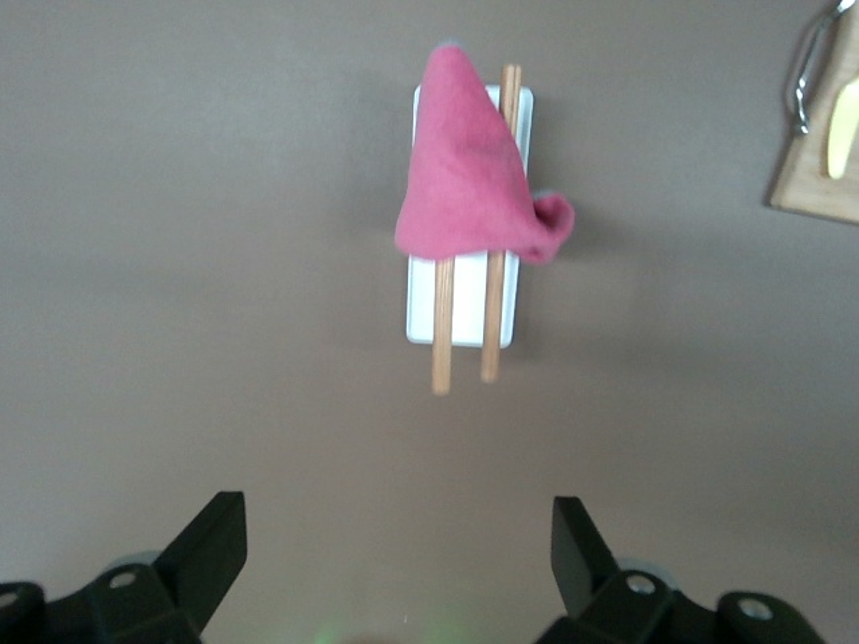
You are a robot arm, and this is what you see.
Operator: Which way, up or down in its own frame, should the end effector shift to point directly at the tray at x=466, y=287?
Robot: Go up.
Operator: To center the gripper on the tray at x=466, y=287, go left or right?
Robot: Easy: right.
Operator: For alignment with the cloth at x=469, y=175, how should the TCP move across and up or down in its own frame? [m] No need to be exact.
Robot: Shift 0.03 metres right and 0.15 metres up.
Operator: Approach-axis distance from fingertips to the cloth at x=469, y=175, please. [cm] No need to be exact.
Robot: That'd be 19 centimetres.
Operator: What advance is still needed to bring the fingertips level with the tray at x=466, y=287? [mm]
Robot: 351 millimetres or so.
